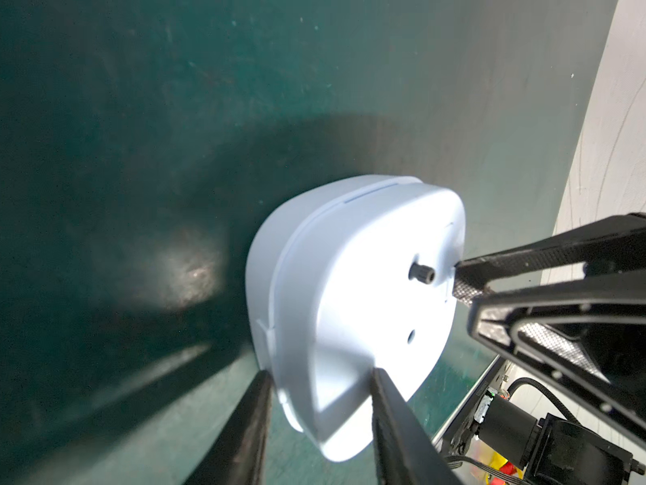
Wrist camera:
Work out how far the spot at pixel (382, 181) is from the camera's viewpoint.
4.1 inches
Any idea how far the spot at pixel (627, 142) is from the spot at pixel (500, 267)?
20.7 inches
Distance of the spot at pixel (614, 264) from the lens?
4.9 inches
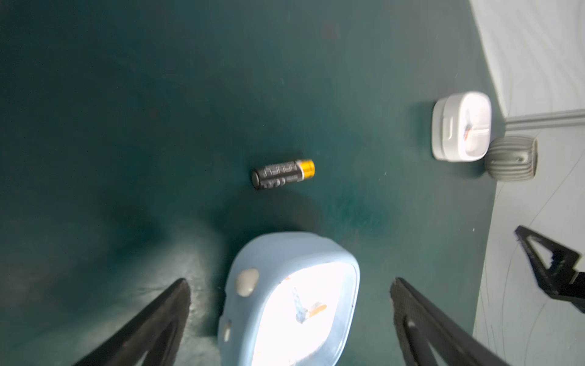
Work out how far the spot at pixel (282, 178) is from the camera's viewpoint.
5.6 inches
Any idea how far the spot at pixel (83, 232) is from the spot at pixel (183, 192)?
1.7 inches
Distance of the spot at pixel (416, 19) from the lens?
10.0 inches
